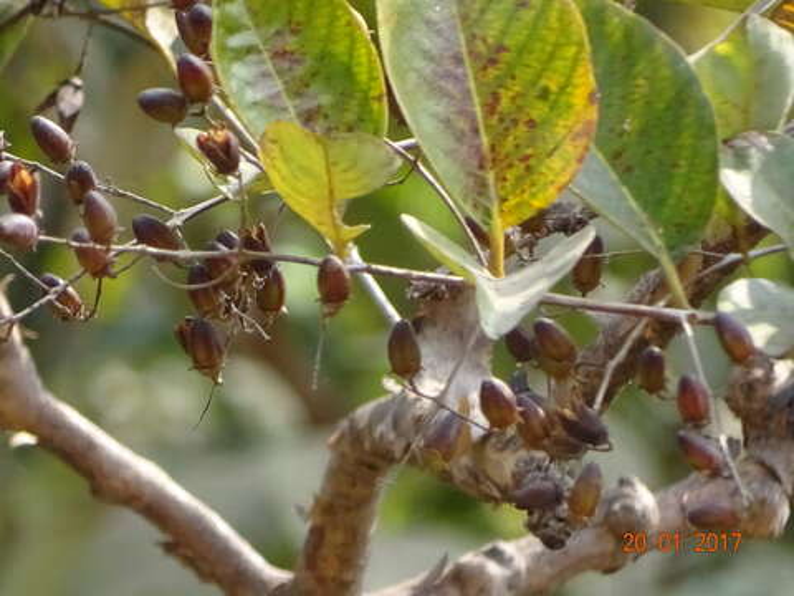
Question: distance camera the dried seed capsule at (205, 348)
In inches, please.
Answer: 17.8 in, roughly.

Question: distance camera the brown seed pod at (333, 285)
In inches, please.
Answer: 16.6 in, roughly.

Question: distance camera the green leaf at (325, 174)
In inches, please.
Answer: 16.0 in, roughly.

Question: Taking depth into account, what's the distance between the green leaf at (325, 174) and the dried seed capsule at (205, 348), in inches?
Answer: About 2.3 in apart.

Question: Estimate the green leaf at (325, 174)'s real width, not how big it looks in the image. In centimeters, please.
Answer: The green leaf at (325, 174): about 2.0 cm.

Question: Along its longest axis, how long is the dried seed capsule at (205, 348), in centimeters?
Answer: Somewhere around 1.2 cm.

